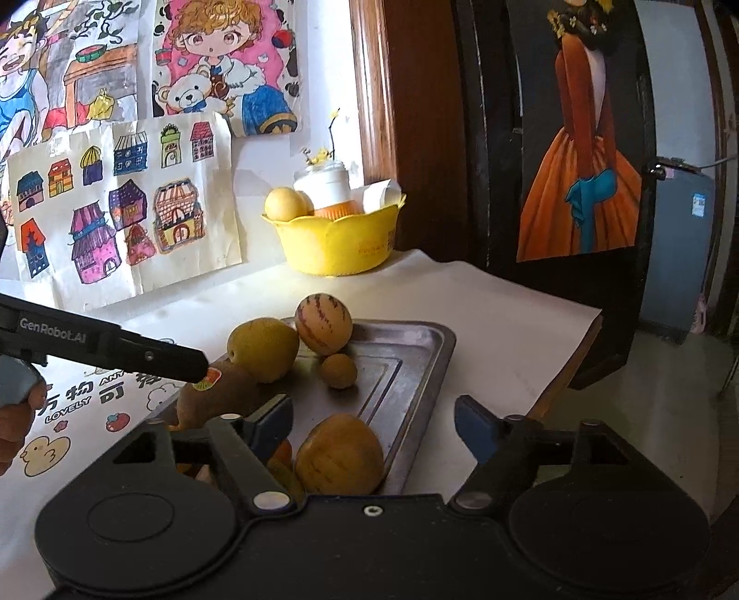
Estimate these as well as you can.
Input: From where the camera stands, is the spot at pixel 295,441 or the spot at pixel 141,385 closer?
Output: It's the spot at pixel 295,441.
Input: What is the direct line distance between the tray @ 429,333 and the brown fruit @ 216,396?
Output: Somewhere around 18.5 centimeters.
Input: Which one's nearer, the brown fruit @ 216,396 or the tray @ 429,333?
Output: That would be the brown fruit.
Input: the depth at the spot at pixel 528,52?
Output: Close to 56.8 centimeters.
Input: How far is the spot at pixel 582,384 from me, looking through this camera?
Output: I'd say 113.9 centimeters.
